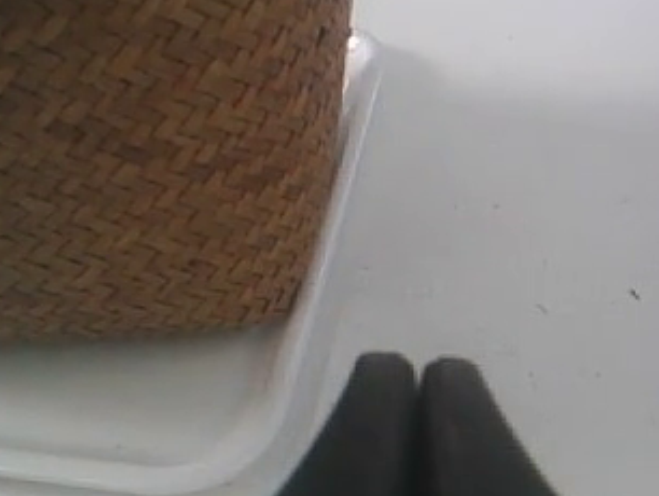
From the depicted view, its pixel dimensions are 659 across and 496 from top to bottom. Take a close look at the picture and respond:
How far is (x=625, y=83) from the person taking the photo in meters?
0.465

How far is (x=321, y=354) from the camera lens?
0.343 metres

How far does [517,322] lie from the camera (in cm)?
35.2

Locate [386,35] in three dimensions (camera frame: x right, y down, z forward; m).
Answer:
(0.027, -0.101, 0.500)

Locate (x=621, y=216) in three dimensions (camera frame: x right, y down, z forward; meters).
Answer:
(0.110, -0.011, 0.394)

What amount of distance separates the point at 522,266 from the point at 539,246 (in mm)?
13

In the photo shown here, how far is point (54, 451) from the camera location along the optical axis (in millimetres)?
317

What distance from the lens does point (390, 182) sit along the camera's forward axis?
41.2cm

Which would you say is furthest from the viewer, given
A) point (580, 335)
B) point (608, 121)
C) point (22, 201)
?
point (608, 121)

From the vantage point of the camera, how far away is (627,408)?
1.066 ft

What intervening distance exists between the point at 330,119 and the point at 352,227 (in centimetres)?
6.0

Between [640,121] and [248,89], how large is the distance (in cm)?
22.0

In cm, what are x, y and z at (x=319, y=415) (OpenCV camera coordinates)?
(-0.3, 5.0, 32.4)

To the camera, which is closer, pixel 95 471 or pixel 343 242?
pixel 95 471

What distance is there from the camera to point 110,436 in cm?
32.0

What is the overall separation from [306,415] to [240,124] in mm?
92

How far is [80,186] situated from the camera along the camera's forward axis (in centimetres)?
28.6

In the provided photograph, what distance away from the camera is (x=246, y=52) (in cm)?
27.8

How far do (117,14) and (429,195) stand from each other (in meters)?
0.181

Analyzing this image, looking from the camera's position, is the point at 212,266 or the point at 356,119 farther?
the point at 356,119

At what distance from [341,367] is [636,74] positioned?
0.222 metres

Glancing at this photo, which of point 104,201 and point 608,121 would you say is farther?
point 608,121

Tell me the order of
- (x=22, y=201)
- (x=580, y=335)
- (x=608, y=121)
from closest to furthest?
(x=22, y=201) < (x=580, y=335) < (x=608, y=121)
